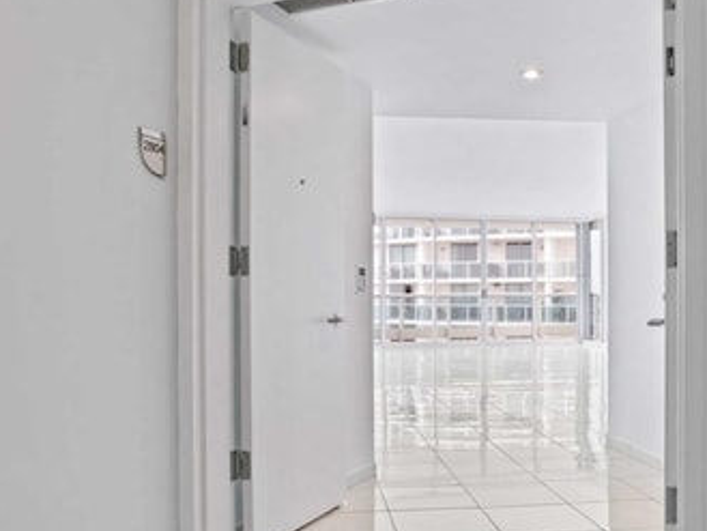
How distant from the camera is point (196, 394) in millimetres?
2759

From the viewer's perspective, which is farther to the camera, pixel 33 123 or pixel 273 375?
pixel 273 375

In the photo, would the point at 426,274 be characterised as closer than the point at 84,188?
No

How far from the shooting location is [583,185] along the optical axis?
1126cm

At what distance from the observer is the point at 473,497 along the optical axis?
3864 mm

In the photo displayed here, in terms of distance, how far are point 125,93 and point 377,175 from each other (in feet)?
24.9

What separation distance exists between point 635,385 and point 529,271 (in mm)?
10556

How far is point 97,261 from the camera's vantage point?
7.99ft

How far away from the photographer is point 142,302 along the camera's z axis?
8.62 ft

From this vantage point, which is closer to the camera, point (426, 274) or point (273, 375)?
point (273, 375)

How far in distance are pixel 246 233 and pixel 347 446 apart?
1646mm

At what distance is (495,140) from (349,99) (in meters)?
4.35

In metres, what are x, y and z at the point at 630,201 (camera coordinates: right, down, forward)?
(1.88, -0.43, 4.95)

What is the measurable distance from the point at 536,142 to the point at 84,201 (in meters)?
6.74

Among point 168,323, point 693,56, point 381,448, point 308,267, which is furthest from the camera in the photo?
point 381,448

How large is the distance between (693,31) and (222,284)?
72.8 inches

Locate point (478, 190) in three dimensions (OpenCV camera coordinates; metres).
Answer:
(1.98, -1.19, 11.62)

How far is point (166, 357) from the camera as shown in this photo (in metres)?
2.73

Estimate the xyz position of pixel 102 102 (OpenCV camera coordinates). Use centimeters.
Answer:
(-85, -55, 247)

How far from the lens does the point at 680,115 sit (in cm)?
211

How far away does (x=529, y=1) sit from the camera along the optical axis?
10.2 ft

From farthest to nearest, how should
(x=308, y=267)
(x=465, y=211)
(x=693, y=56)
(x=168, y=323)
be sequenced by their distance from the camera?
(x=465, y=211), (x=308, y=267), (x=168, y=323), (x=693, y=56)

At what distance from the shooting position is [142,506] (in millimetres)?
2578
